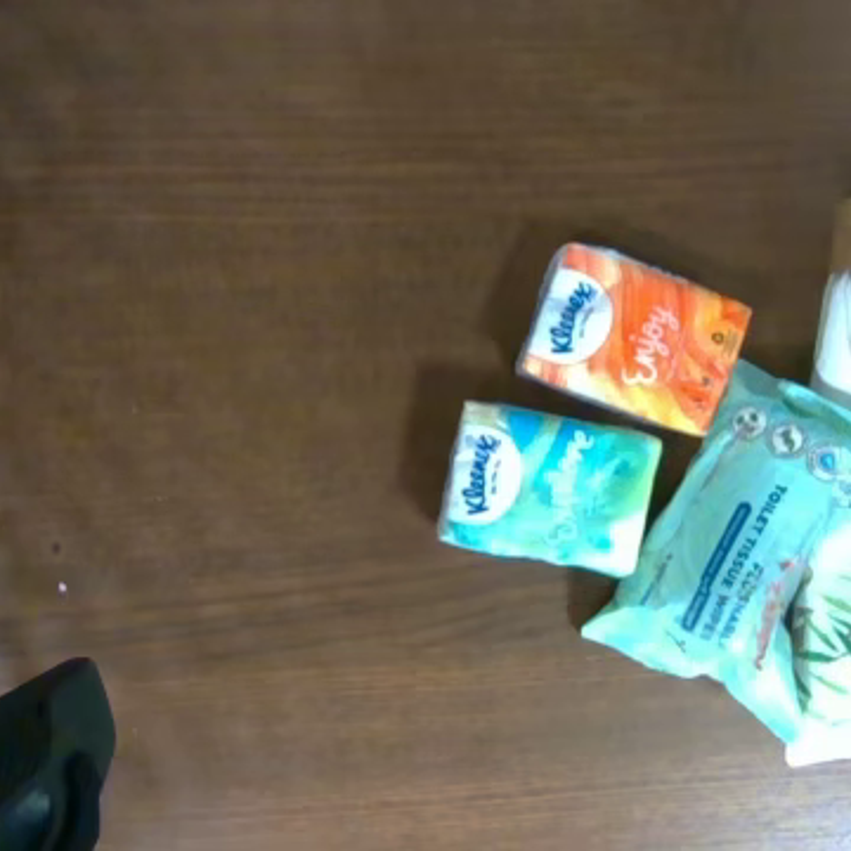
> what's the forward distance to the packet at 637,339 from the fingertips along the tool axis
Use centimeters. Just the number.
19.8
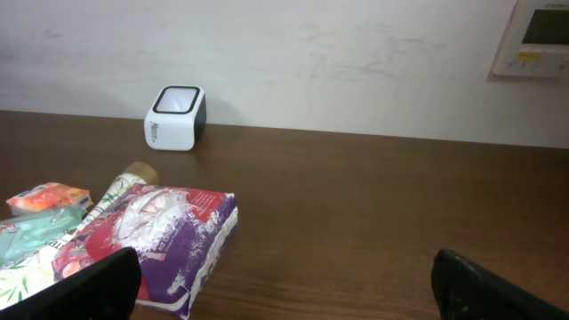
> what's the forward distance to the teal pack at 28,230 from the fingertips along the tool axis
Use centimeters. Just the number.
15.8
